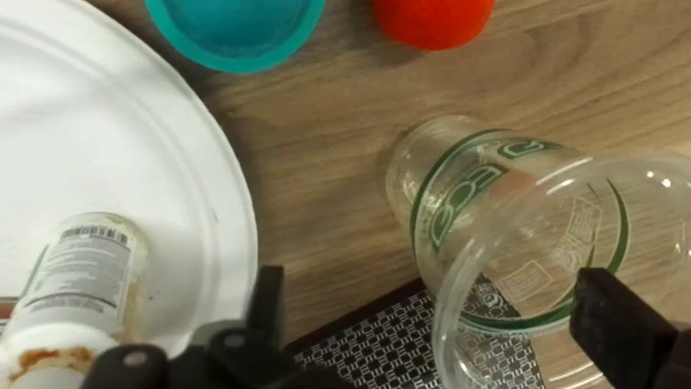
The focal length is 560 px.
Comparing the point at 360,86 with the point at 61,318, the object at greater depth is the point at 360,86.
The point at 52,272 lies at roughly 18.1 cm from the camera.
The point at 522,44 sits 24.3 cm from the camera.
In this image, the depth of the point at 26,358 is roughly 15.6 cm.
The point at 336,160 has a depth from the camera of 24.2 cm.
